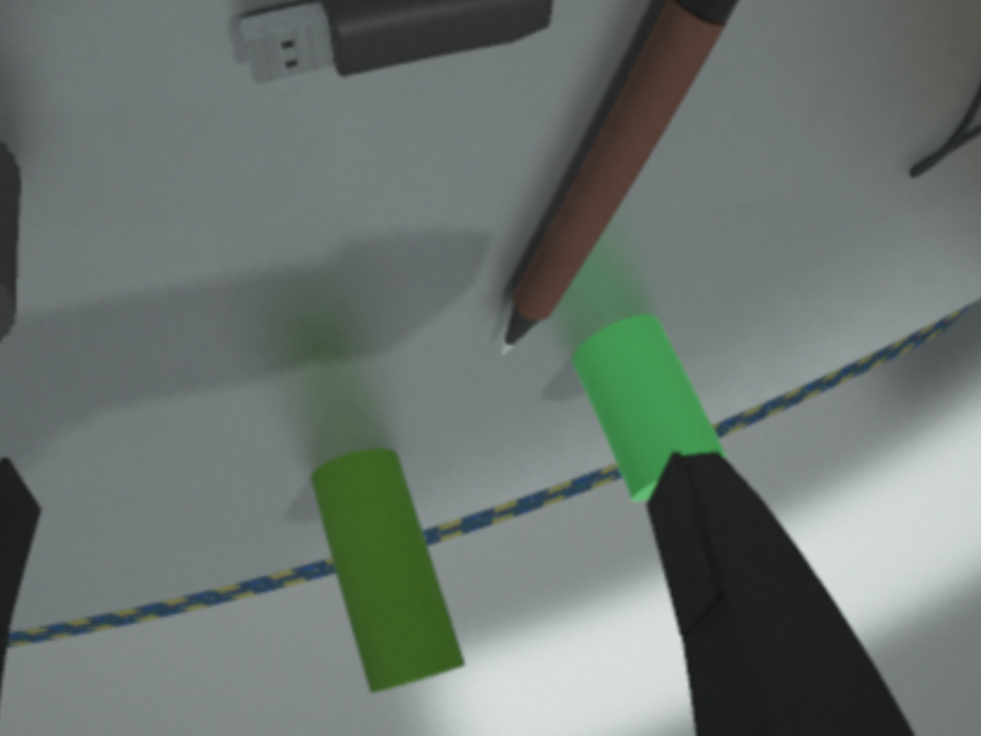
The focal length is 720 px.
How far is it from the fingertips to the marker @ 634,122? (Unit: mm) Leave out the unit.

88

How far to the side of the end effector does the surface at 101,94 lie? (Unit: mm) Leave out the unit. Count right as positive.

-35

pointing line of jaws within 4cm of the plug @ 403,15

no

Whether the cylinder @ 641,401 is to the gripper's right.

yes

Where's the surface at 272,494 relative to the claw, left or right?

left

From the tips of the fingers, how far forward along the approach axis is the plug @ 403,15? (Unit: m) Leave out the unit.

0.031

